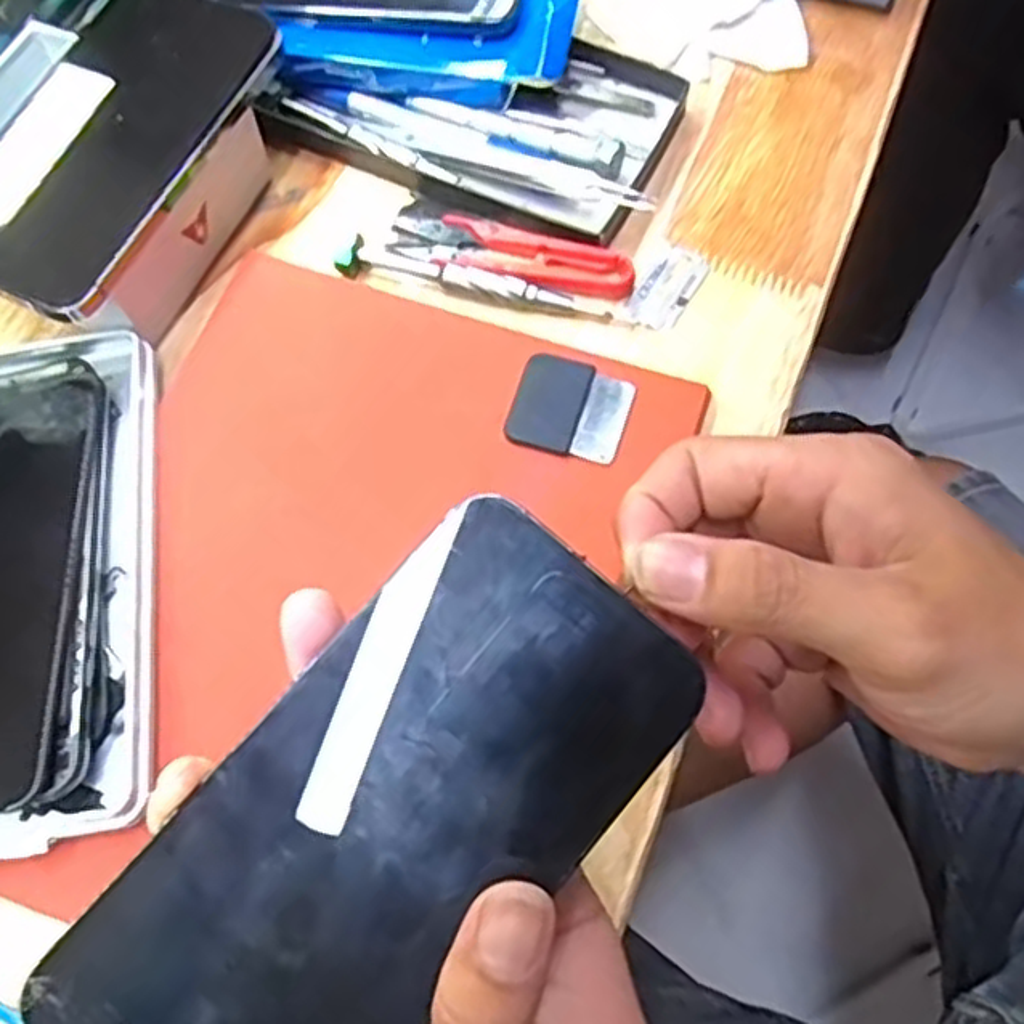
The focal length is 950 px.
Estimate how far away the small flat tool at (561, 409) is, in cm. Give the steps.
Edge pixels: (515, 392), (625, 427)
True span across the line of sight: about 4.3 cm
Span in pixels = sqrt((625 - 515)^2 + (427 - 392)^2) = 115 px
Depth = focal length * true span / span in pixels = 950 * 4.3 / 115 = 35.5 cm
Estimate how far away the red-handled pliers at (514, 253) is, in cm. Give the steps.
Edge pixels: (394, 224), (635, 281)
True span across the line of sight: about 10.2 cm
Span in pixels = sqrt((635 - 394)^2 + (281 - 224)^2) = 248 px
Depth = focal length * true span / span in pixels = 950 * 10.2 / 248 = 39.1 cm
